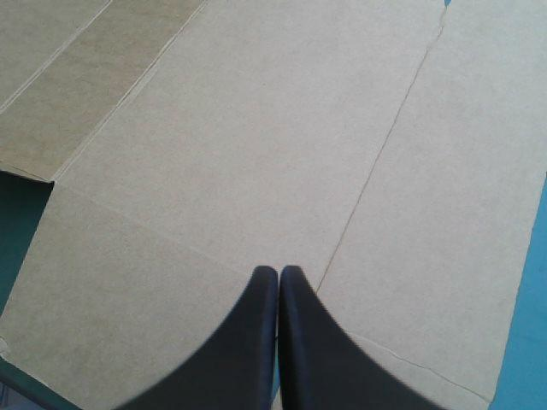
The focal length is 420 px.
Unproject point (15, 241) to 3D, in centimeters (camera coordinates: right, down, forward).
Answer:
(-16.3, 3.6, 27.1)

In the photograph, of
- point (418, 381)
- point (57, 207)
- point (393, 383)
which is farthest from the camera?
point (57, 207)

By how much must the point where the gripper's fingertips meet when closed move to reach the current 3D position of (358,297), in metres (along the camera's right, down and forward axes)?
(0.047, 0.031, 0.116)

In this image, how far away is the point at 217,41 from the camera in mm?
344

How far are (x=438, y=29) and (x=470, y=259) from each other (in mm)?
190

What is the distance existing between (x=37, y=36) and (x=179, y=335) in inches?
11.25

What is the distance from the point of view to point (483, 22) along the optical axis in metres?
0.34

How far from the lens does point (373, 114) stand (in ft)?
0.98

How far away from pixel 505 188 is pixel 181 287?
0.21 metres

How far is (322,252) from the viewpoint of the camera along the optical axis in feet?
0.83

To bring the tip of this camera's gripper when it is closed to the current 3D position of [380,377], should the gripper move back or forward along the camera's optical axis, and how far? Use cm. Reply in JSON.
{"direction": "back", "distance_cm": 5.3}

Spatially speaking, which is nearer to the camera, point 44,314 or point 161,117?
point 44,314

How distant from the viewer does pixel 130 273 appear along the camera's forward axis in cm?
25.4

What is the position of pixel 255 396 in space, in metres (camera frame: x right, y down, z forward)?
(-0.003, 0.031, 0.062)

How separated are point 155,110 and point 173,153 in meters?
0.04

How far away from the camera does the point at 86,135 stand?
1.004 ft

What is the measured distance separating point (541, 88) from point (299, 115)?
0.17 meters

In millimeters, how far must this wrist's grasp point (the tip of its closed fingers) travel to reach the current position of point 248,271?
130

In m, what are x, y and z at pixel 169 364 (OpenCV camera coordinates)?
(-0.055, 0.096, 0.228)

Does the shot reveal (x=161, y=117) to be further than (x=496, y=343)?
Yes

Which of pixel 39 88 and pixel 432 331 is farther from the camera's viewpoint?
pixel 39 88

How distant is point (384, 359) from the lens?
22.3cm

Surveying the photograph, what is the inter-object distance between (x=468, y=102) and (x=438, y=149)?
4.7 cm

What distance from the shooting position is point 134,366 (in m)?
0.23

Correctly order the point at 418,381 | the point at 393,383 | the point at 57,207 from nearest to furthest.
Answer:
the point at 393,383, the point at 418,381, the point at 57,207

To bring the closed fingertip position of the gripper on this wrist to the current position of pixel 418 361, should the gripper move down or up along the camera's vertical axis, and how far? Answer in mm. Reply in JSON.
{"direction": "down", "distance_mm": 60}

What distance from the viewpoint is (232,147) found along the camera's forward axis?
293 mm
